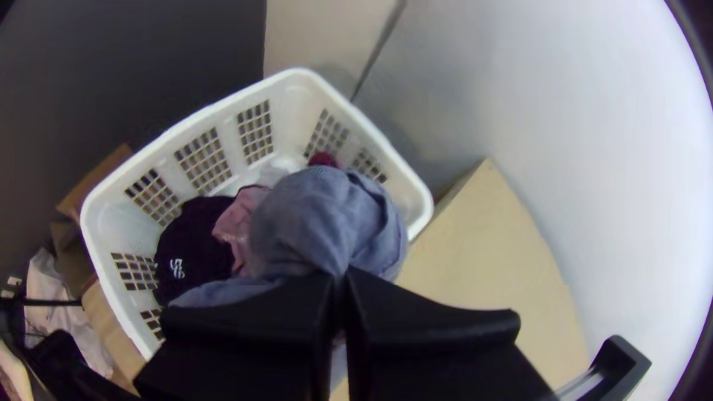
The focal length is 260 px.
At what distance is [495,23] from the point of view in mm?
347

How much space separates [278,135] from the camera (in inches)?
23.75

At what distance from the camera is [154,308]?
348mm

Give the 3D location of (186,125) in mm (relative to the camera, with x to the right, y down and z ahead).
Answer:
(-267, -142, 379)

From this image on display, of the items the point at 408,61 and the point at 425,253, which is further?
the point at 408,61

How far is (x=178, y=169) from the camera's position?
44.0cm

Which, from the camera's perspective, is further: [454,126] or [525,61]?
[454,126]

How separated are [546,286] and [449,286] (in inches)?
13.43

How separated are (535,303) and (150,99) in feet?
4.968

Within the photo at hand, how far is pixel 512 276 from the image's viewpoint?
44.5 cm

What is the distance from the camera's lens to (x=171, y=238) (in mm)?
492

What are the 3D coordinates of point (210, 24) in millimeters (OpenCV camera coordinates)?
(-500, -705, 723)

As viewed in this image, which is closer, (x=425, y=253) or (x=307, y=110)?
(x=425, y=253)

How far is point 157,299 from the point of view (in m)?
0.371

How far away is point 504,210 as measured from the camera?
0.499m

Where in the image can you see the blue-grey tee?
[320, 223]

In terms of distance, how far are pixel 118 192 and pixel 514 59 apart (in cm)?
80.6

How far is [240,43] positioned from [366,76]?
0.647 meters
